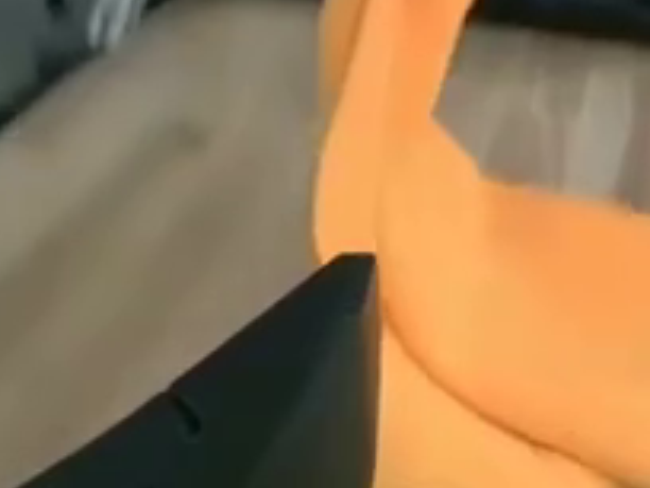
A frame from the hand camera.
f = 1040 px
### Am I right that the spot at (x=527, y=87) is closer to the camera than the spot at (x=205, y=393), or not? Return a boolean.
false

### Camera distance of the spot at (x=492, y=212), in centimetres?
~45 cm

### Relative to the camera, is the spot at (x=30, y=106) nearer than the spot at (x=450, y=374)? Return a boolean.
false

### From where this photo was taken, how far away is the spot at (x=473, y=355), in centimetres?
~37 cm

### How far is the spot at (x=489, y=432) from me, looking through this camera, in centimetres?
~32 cm

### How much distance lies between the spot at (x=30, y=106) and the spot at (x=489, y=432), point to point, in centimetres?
~33 cm

